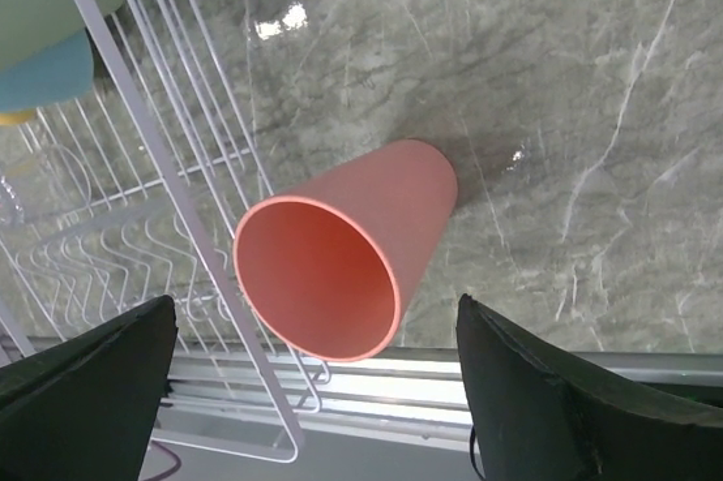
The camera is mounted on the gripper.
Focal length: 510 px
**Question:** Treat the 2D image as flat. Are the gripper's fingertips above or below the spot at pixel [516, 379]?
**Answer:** The gripper's fingertips appear above the spot at pixel [516, 379] in the 2D image.

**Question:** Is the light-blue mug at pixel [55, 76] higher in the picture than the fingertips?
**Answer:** Yes.

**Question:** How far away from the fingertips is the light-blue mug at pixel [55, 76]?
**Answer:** 31.7 cm, roughly.

